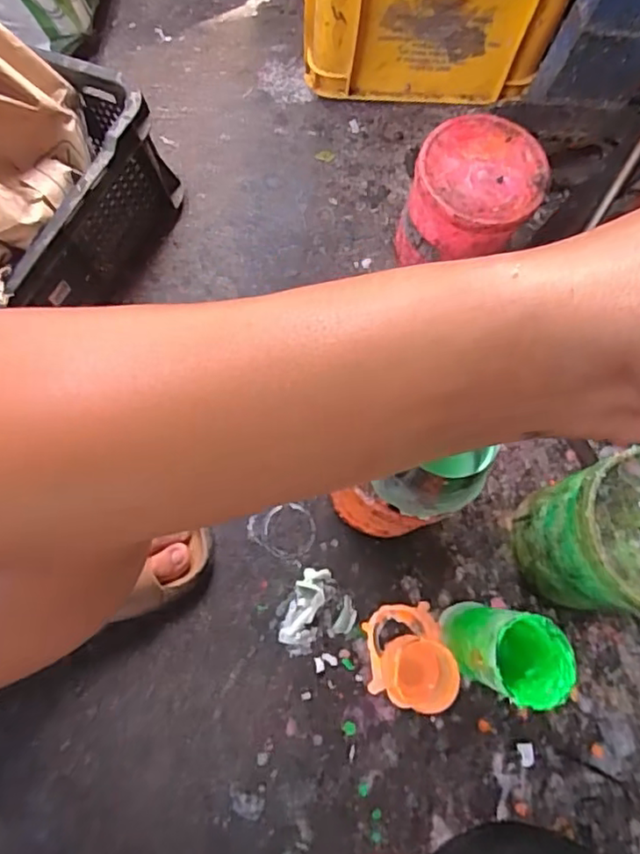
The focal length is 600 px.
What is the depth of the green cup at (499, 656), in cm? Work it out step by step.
Edge pixels: (442, 637), (576, 662)
Real size ≈ 12.6 cm
Apparent size = √((576 − 442)² + (662 − 637)²) = 136 px
Distance from the camera = focal length × real size ÷ apparent size = 600 × 12.6 ÷ 136 = 55.6 cm
